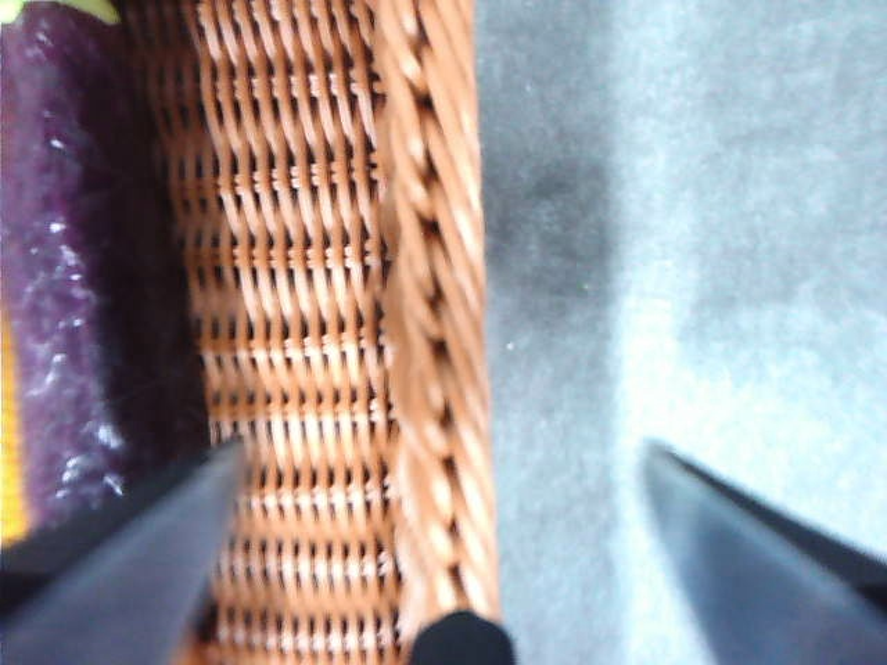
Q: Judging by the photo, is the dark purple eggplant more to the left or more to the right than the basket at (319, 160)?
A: Left.
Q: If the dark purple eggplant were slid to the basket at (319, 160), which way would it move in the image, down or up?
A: Up.
